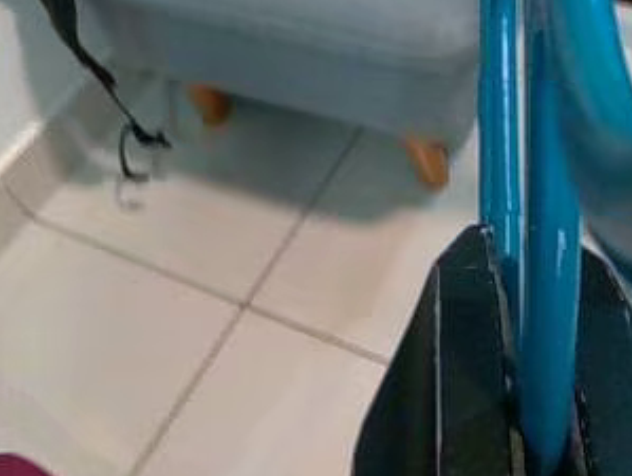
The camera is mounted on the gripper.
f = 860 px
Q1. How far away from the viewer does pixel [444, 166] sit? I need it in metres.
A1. That's 1.067 m.

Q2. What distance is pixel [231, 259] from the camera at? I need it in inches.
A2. I'd say 43.0 in.

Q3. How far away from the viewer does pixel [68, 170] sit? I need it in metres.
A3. Somewhere near 1.221 m.

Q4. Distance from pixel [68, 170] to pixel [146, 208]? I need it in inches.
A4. That's roughly 5.4 in.

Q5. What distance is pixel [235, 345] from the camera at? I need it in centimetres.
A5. 102.6 cm from the camera.

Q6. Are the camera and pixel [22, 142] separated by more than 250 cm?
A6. nope

